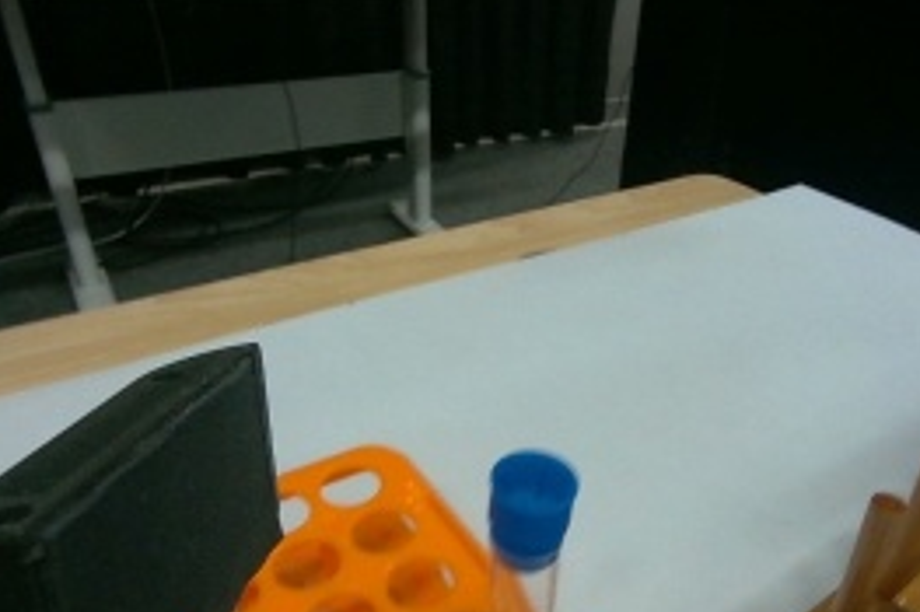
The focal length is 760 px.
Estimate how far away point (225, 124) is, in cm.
158.6
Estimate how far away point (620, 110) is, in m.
2.85
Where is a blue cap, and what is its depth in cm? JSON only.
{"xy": [536, 484], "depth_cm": 13.9}
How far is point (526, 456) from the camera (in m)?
0.14
